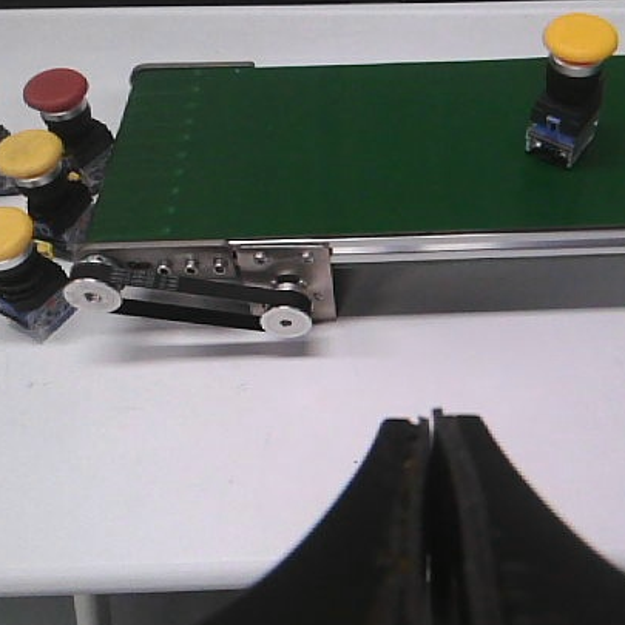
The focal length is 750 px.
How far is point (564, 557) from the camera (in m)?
0.077
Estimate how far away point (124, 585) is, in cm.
36.5
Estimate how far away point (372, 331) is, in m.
0.449
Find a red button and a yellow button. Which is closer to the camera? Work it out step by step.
Red button: at (57, 88), depth ≈ 46.8 cm
Yellow button: at (577, 37), depth ≈ 38.7 cm
Compare the depths: 38.7 < 46.8
Answer: yellow button
